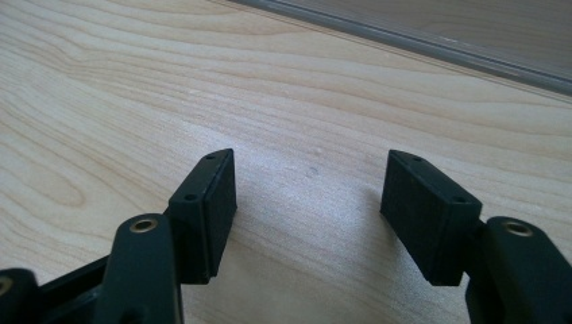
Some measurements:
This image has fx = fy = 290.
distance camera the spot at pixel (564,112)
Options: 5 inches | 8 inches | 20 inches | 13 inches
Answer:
5 inches
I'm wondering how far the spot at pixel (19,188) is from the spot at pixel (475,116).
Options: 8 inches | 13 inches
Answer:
8 inches
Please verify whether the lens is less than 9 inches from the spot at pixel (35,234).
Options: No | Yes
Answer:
Yes
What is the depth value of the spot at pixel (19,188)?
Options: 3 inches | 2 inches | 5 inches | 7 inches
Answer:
5 inches
